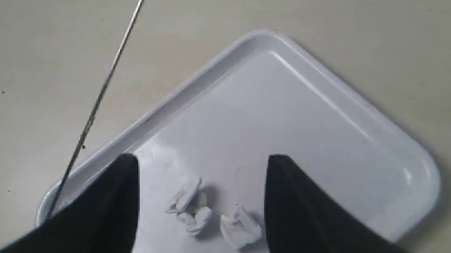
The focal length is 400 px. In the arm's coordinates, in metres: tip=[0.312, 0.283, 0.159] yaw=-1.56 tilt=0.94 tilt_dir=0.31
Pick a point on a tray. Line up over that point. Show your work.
Tray: pixel (264, 100)
Going straight down, the gripper lands at: (296, 252)
Error right in the picture ≈ -0.014 m
Error up in the picture ≈ 0.113 m
Picture right, in the arm's axes = (cos(yaw), sin(yaw)) = (cos(-1.56), sin(-1.56)) = (0.011, -1.000)
Picture up, in the arm's axes = (-sin(yaw), cos(yaw)) = (1.000, 0.011)
Move = error right * picture right + error up * picture up = -0.014 * (0.011, -1.000) + 0.113 * (1.000, 0.011) = (0.113, 0.015) m
Target = tip + move = (0.312, 0.283) + (0.113, 0.015) = (0.425, 0.298) m
Distance to move = sqrt(0.113^2 + 0.015^2) = 0.114 m
Lined up before moving (within 0.02 m)? 0.114 >= 0.02, so no
